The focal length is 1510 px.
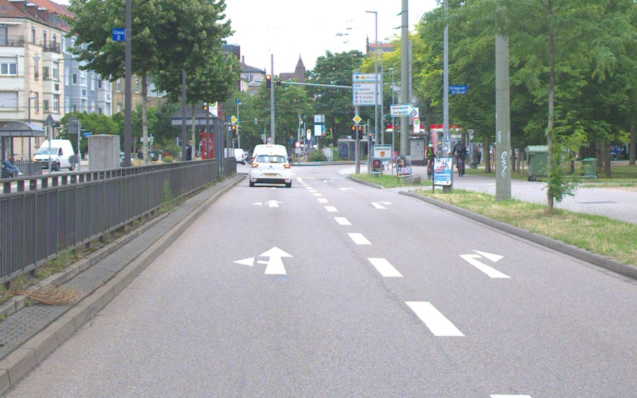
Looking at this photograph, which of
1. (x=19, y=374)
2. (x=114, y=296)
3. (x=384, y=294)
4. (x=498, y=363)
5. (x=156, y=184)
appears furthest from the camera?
(x=156, y=184)

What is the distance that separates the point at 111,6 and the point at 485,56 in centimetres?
3563

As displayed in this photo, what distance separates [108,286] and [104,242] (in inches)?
167

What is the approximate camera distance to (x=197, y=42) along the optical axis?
33544 millimetres

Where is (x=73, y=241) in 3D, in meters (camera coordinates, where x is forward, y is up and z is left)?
(16.07, -0.45, 2.60)

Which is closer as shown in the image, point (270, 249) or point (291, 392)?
point (291, 392)

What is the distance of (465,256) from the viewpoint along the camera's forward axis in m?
21.1

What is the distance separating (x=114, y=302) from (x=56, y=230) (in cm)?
134

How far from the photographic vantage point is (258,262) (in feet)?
63.6

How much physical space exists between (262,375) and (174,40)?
24.4 meters

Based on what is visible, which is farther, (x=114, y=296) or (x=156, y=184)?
(x=156, y=184)

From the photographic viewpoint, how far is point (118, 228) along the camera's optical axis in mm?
20126

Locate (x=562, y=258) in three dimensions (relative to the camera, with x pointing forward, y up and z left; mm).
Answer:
(21186, -832, -3451)

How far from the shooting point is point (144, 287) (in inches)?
624

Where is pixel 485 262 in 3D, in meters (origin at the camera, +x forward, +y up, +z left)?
(20.13, -0.84, -2.23)

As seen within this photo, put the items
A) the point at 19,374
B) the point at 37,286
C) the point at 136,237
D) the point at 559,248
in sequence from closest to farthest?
the point at 19,374 < the point at 37,286 < the point at 136,237 < the point at 559,248

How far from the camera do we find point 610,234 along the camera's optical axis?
23.8 m

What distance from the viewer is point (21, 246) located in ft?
42.0

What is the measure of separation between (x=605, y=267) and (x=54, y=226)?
8.06 meters

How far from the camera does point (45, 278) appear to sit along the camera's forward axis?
544 inches

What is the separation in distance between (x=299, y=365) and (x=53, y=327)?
1983 mm

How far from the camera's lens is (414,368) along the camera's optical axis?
1040cm

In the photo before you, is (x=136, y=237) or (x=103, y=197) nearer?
(x=103, y=197)
